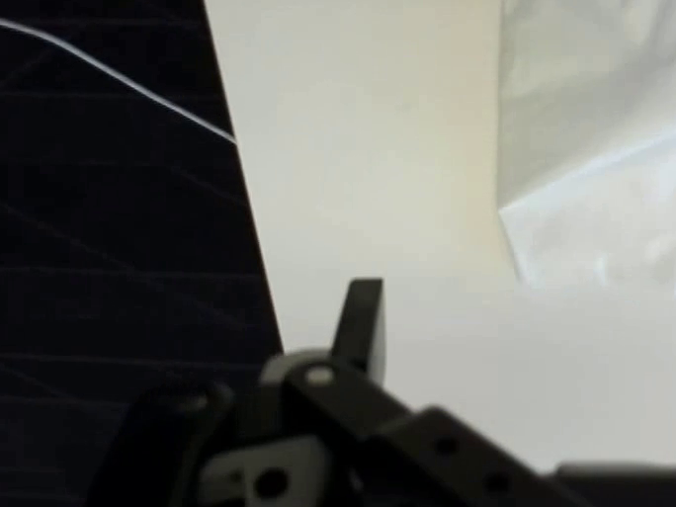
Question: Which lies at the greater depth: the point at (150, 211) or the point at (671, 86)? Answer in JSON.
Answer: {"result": "point at (150, 211)"}

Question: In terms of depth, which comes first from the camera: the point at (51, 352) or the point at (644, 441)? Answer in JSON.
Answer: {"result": "point at (644, 441)"}

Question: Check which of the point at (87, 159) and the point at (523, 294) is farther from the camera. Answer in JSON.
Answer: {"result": "point at (87, 159)"}

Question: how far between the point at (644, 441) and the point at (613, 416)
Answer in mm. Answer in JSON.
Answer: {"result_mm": 21}

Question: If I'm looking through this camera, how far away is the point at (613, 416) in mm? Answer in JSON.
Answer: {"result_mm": 310}

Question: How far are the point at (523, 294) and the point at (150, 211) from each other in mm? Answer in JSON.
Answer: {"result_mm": 952}

